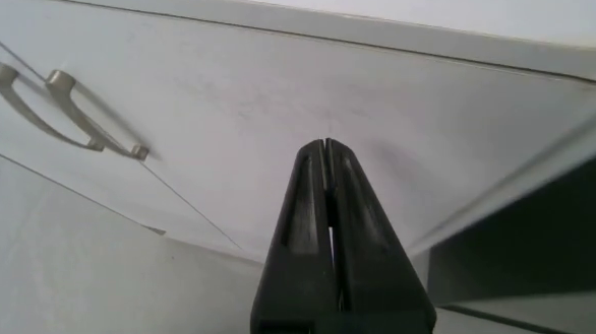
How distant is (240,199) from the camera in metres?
0.362

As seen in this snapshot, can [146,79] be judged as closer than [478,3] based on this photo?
No

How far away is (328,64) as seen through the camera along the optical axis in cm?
14.4

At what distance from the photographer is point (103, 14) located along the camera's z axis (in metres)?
0.153

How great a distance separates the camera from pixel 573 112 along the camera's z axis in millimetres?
132

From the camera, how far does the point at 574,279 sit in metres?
0.360

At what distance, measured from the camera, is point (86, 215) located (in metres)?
1.041

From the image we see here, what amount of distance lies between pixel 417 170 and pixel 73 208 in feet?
3.813

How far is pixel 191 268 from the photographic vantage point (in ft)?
3.171

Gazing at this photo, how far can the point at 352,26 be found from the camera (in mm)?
128

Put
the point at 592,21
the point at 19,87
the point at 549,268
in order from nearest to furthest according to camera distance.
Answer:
1. the point at 592,21
2. the point at 19,87
3. the point at 549,268

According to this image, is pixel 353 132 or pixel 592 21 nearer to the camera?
pixel 592 21

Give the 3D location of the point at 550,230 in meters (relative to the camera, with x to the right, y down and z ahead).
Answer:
(0.312, 0.079, 0.405)

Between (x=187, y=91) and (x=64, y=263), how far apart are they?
42.07 inches

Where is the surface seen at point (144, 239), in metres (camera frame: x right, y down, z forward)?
(-0.460, 0.217, 1.005)

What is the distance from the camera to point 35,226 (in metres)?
1.039

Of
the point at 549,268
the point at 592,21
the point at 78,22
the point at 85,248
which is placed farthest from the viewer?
the point at 85,248

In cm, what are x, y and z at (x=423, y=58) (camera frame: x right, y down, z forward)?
(4.8, -4.2, 12.8)

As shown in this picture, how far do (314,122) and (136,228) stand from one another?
984mm

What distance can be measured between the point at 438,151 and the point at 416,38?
76 millimetres

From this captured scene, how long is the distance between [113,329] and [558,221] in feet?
3.440

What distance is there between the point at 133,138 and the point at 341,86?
0.196 meters
